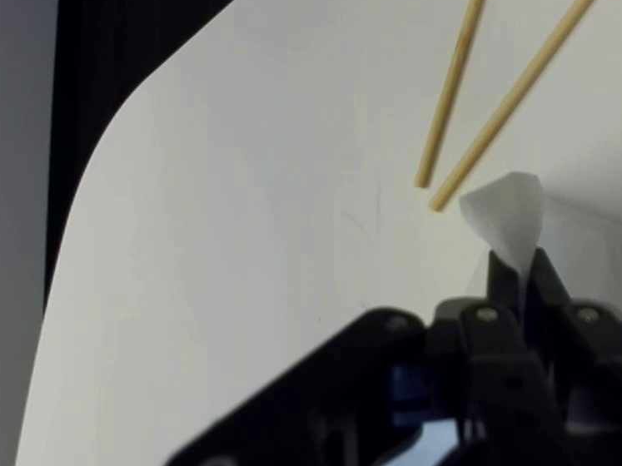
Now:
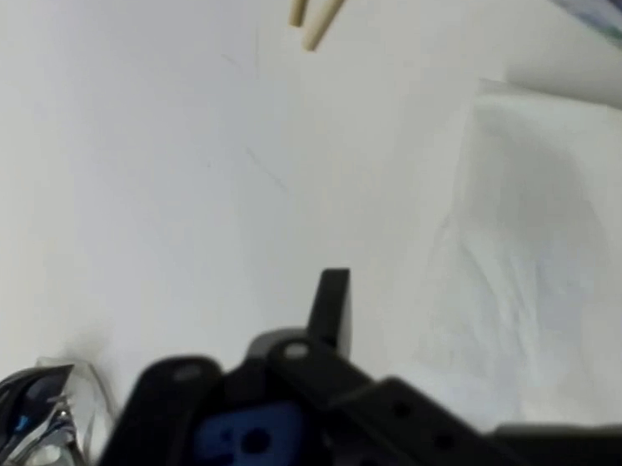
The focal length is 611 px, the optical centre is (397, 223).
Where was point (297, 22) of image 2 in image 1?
[423, 184]
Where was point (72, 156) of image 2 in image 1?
[173, 304]
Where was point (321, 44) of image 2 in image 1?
[449, 203]
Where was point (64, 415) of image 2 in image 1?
out of view
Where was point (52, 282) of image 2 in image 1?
[136, 434]
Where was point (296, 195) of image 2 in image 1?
hidden
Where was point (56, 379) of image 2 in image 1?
out of view
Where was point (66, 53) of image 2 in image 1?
[177, 206]
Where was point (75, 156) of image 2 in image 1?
[175, 304]
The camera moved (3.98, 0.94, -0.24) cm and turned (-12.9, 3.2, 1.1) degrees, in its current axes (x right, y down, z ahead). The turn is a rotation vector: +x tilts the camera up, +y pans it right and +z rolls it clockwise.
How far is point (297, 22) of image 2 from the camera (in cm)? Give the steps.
Match in image 1: (423, 184)
Lens distortion: small
Without the rotation = (423, 184) rotated by (12.9, -3.2, -1.1) degrees = (387, 41)
Shift in x = 387 - 297 = 90 px
Pixels from centre = 387 - 397 = -10 px
Depth = (focal length * move right - pixels from centre * move ahead) / shift = (611 * 3.98 - (-10) * (-0.24)) / 90 = (2431.78 - 2.4) / 90 = 2429.38 / 90 = 27.0 cm
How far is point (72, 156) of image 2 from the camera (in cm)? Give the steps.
Match in image 1: (173, 304)
Lens distortion: small
Without the rotation = (173, 304) rotated by (12.9, -3.2, -1.1) degrees = (135, 171)
Shift in x = 135 - 72 = 63 px
Pixels from centre = 135 - 397 = -262 px
Depth = (focal length * move right - pixels from centre * move ahead) / shift = (611 * 3.98 - (-262) * (-0.24)) / 63 = (2431.78 - 62.88) / 63 = 2368.9 / 63 = 37.6 cm
